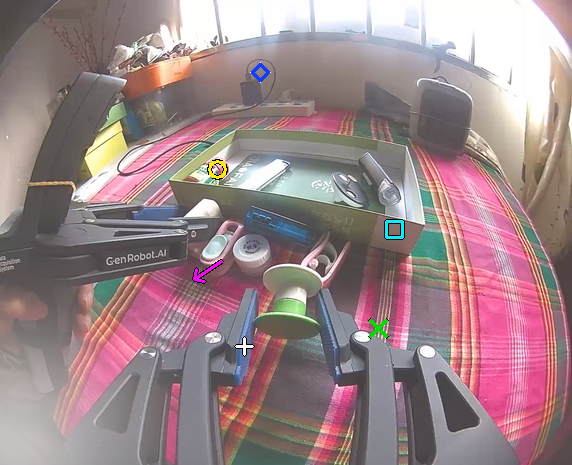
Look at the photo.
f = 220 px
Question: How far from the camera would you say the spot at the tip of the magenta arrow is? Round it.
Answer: 16cm.

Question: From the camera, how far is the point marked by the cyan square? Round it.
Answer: 15cm.

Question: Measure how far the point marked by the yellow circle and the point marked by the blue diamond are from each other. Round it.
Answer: 45cm.

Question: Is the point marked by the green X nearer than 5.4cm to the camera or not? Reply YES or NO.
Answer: NO.

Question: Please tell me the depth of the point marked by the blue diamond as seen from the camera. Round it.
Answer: 47cm.

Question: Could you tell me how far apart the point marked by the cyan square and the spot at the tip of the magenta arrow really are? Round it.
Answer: 16cm.

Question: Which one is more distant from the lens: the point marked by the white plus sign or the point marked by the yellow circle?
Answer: The point marked by the yellow circle.

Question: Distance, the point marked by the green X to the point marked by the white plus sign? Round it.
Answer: 9cm.

